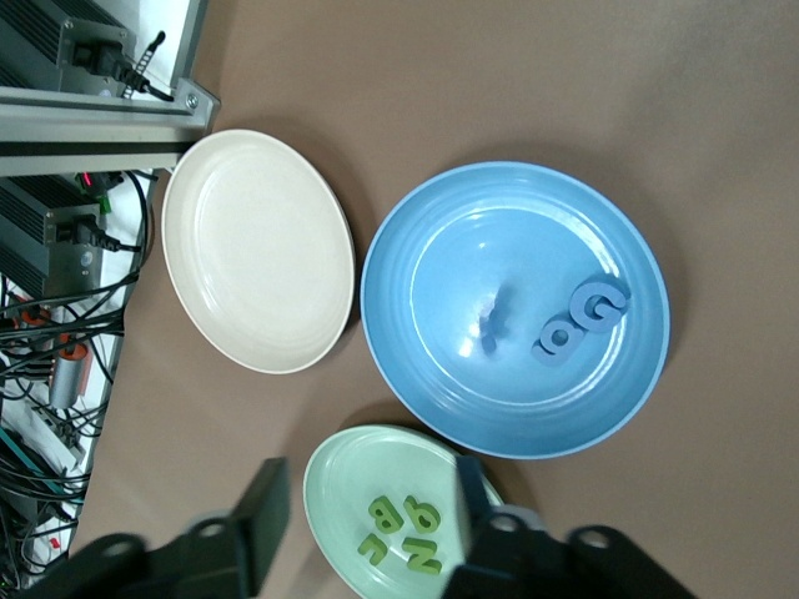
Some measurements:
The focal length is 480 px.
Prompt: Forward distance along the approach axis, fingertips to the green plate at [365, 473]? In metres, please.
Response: 0.247 metres

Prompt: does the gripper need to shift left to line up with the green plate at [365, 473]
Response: yes

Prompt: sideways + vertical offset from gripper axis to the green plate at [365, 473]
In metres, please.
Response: left 0.019 metres, down 0.121 metres

